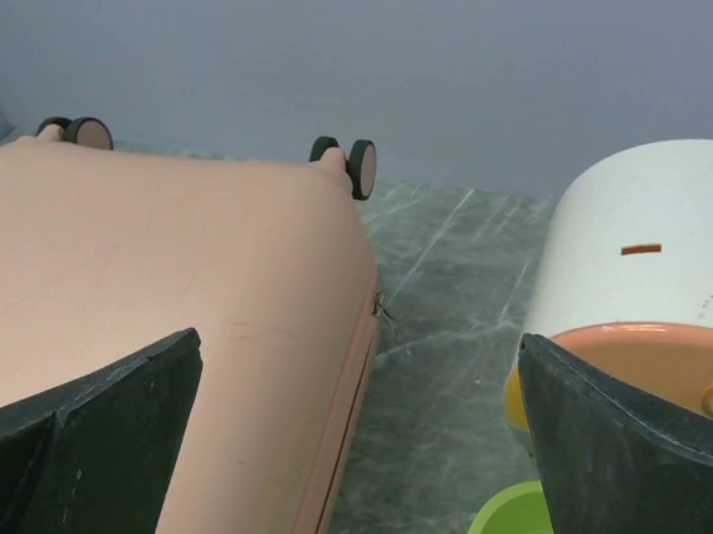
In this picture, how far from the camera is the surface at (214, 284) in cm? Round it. 36 centimeters
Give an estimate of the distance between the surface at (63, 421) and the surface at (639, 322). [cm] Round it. 28 centimeters
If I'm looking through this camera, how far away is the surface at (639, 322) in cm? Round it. 29 centimeters
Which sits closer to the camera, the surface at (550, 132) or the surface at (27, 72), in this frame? The surface at (550, 132)
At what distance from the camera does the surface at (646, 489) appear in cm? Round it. 7 centimeters
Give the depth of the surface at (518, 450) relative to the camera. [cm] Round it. 49 centimeters
